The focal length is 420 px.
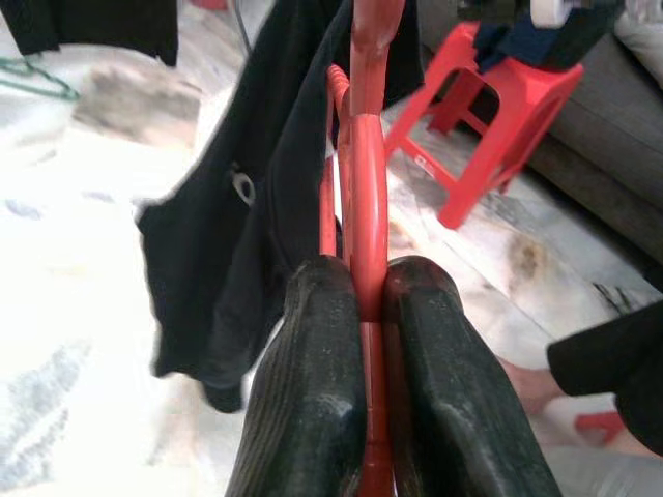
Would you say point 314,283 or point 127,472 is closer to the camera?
point 314,283

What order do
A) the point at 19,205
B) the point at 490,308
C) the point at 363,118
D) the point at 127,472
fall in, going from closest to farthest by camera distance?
the point at 363,118
the point at 127,472
the point at 19,205
the point at 490,308

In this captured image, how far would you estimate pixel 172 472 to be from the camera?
2.266 ft

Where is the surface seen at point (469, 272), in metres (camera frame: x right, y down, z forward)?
(0.358, 0.067, 1.128)

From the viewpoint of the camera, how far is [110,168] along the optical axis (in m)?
0.998

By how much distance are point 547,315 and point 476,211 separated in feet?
1.174

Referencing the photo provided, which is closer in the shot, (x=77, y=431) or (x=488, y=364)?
(x=488, y=364)

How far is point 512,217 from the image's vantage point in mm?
1294

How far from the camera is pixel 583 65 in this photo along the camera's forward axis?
108.0cm

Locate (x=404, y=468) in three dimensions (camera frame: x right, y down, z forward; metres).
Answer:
(0.011, 0.035, 0.066)

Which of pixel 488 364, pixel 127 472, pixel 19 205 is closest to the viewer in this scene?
pixel 488 364

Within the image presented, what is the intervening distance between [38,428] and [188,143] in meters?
0.715

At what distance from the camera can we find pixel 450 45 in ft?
3.177

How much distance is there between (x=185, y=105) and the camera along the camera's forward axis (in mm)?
1184

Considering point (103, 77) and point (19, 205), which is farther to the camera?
point (103, 77)

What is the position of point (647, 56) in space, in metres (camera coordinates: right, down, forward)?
(0.755, -0.465, 1.019)

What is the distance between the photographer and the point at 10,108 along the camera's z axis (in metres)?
1.024

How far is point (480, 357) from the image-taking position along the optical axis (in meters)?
0.062

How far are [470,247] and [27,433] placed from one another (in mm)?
1053

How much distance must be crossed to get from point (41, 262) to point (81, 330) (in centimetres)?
17.8

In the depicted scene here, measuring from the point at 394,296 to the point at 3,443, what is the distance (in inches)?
33.19

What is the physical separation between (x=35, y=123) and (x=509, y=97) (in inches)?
44.09

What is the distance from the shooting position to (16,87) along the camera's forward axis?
1.062 m
